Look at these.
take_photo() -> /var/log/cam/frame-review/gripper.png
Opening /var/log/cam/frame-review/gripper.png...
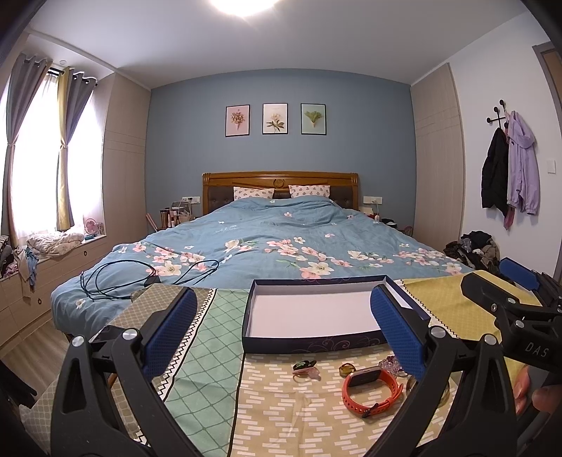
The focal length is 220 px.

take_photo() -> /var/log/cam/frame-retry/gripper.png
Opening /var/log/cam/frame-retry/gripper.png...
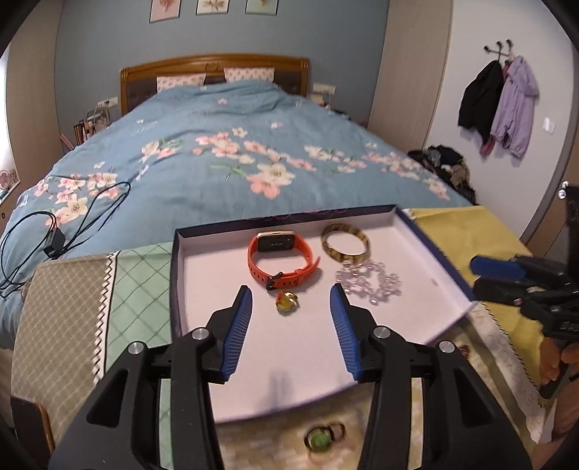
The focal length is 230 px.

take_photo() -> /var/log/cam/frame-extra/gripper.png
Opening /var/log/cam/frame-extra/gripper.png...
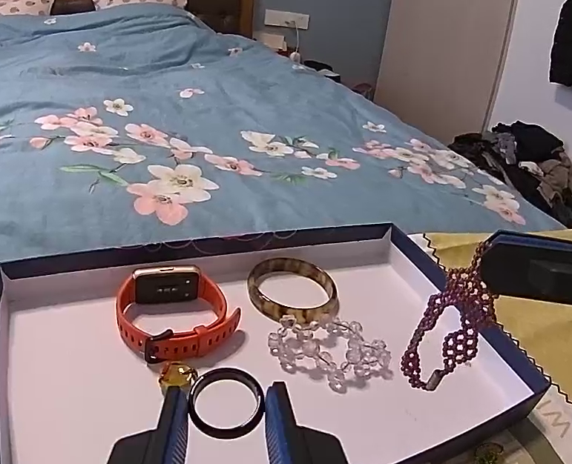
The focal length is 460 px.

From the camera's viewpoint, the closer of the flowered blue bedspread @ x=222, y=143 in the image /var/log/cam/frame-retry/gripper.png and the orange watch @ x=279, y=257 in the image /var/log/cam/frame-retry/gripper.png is the orange watch.
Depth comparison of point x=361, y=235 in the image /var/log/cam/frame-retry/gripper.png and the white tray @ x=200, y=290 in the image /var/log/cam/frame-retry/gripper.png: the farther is point x=361, y=235 in the image /var/log/cam/frame-retry/gripper.png.
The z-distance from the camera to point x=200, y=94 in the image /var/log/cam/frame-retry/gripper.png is 1.36 m.
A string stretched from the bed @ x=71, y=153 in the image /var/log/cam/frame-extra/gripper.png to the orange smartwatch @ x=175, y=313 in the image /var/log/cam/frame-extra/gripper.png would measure 0.38 m.
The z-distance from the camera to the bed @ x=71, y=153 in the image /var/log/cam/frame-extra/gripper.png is 0.55 m.
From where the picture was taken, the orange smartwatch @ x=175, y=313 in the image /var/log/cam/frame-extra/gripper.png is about 0.27 m away.
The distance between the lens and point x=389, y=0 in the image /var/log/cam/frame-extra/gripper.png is 2.45 m.
